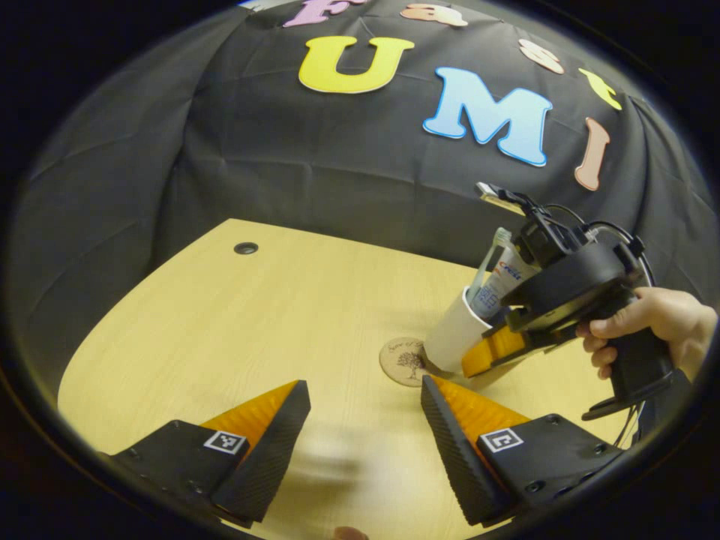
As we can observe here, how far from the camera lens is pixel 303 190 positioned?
725 millimetres

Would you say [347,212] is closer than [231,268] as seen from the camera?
No

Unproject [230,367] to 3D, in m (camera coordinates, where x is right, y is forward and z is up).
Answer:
(-0.173, 0.261, -0.145)

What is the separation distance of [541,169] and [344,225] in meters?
0.713

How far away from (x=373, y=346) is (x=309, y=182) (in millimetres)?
604

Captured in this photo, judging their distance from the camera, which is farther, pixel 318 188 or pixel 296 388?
pixel 318 188

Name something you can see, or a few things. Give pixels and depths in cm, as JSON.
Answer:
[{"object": "coaster", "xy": [402, 360], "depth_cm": 33.0}]

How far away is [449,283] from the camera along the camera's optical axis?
0.571 m

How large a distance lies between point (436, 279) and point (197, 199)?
0.908 m

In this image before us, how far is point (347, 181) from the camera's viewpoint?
0.701 meters

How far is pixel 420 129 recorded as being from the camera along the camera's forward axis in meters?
0.586

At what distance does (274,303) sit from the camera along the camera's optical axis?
0.392 metres

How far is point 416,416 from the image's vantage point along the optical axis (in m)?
0.246

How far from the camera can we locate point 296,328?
13.88 inches

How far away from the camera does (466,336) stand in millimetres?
255

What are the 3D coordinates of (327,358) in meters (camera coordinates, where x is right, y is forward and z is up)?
(-0.047, 0.314, -0.140)

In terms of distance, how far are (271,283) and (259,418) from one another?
0.376m

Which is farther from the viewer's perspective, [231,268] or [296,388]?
[231,268]
